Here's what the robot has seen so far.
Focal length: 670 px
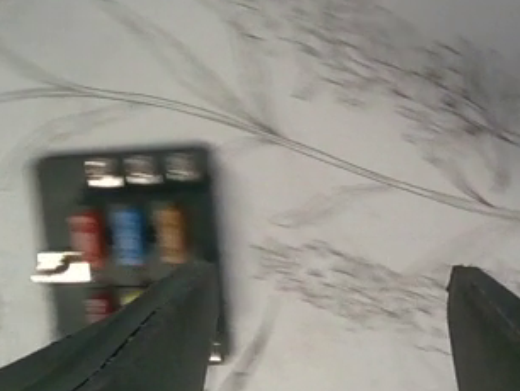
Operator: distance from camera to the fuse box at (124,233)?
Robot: 23.7 centimetres
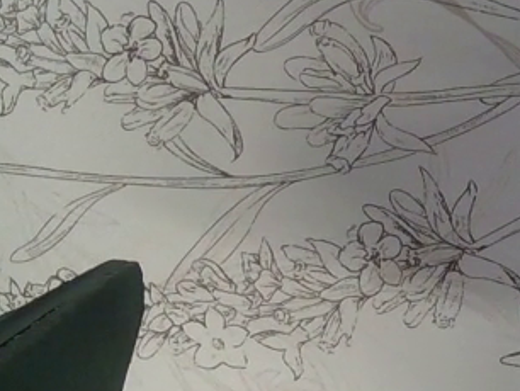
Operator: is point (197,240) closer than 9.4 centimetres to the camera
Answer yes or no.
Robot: no
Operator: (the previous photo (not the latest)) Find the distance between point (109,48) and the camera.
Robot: 25.8 centimetres
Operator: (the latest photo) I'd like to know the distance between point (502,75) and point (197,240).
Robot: 10.7 centimetres
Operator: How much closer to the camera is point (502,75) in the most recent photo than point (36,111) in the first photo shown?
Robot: 7.5 centimetres
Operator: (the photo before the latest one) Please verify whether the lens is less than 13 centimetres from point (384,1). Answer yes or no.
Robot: no
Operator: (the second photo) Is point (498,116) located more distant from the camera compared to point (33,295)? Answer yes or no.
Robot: no
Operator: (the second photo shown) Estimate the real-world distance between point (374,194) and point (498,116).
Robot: 4.4 centimetres
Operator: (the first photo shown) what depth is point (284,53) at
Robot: 24.5 centimetres
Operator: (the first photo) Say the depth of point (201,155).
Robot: 25.5 centimetres
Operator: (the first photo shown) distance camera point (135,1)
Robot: 25.3 centimetres
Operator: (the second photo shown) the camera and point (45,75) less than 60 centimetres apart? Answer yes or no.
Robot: yes
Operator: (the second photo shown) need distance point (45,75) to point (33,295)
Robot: 7.2 centimetres
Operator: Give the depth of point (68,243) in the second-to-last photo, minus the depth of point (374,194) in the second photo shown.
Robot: 6.7 centimetres
